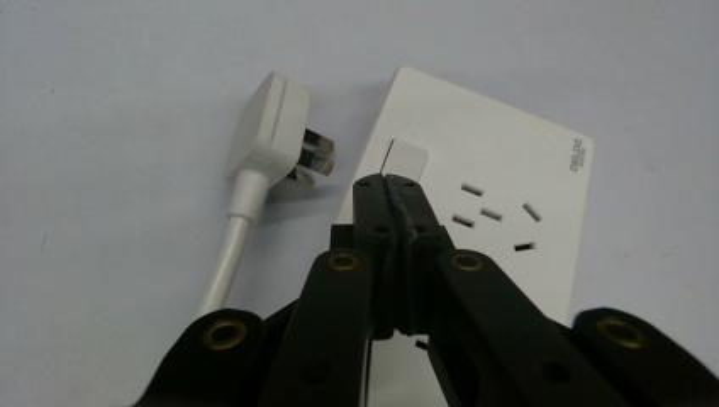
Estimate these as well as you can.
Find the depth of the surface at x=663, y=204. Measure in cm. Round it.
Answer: 17 centimeters
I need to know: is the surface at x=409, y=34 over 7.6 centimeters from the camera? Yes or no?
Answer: yes
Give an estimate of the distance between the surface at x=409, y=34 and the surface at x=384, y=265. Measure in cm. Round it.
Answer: 14 centimeters
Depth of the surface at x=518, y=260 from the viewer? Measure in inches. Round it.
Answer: 5 inches
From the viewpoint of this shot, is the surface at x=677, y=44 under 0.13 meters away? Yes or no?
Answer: no
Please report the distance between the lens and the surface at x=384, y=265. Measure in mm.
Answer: 81 millimeters
